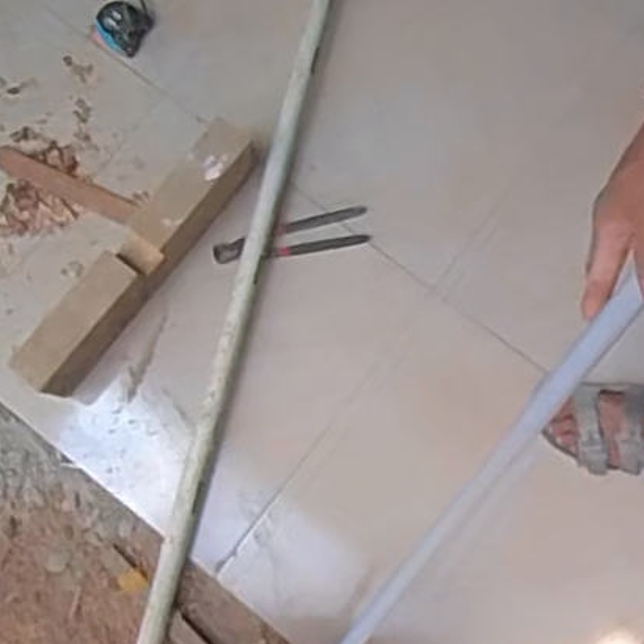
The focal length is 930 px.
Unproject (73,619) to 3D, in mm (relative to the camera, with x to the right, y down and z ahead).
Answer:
(-322, 385, 1213)

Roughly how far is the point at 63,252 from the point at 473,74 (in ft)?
2.034

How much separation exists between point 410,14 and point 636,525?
757 mm

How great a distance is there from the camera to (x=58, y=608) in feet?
4.000

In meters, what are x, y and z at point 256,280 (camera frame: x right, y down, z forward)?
(-0.087, -0.056, 1.241)

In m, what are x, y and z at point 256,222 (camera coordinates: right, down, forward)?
(-0.088, -0.135, 1.253)

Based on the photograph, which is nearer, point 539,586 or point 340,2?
point 539,586

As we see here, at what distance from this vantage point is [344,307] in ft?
4.078

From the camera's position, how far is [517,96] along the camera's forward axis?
4.195 feet

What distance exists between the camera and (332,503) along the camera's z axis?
4.010 feet

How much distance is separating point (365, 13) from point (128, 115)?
365 millimetres

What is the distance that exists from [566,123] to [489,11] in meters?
0.199

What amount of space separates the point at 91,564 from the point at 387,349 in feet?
1.576

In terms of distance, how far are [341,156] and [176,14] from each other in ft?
1.035

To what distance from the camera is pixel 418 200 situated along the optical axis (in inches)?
49.86

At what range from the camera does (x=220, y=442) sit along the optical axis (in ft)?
3.975

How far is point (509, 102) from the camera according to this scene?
1.275 m

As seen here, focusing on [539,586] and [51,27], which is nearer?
[539,586]

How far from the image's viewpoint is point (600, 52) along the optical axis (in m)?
1.265

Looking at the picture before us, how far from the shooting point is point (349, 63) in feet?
4.243
